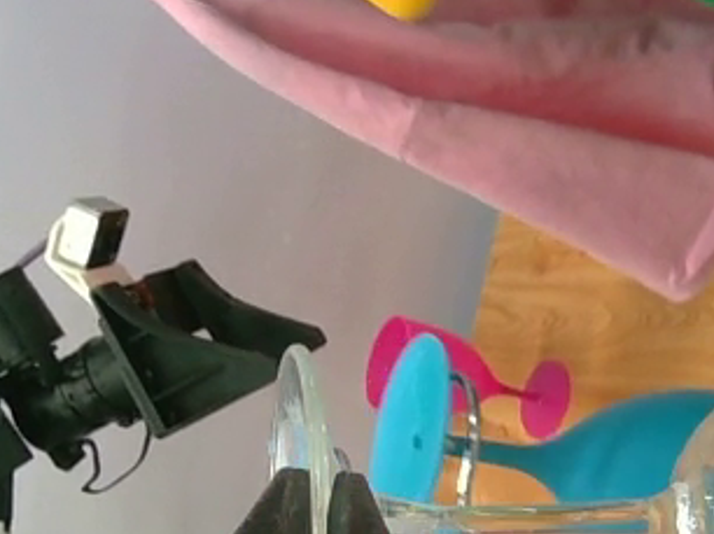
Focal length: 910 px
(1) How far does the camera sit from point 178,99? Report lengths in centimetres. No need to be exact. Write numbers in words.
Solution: ninety-six centimetres
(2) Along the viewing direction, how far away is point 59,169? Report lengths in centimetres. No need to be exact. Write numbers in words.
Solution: ninety-two centimetres
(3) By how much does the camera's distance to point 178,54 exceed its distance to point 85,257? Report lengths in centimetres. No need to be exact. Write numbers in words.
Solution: thirty-seven centimetres
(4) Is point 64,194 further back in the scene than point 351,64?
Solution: yes
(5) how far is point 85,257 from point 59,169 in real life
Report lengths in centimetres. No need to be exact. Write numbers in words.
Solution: thirty-six centimetres
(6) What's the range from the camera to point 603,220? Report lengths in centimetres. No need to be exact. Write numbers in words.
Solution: forty-five centimetres
